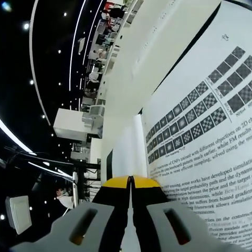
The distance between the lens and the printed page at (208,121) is 0.051 meters.
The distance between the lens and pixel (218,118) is 0.045 meters.
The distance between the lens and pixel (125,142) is 0.195 meters.
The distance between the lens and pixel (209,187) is 0.040 meters.
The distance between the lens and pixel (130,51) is 0.317 meters.
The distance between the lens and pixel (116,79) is 0.466 meters.
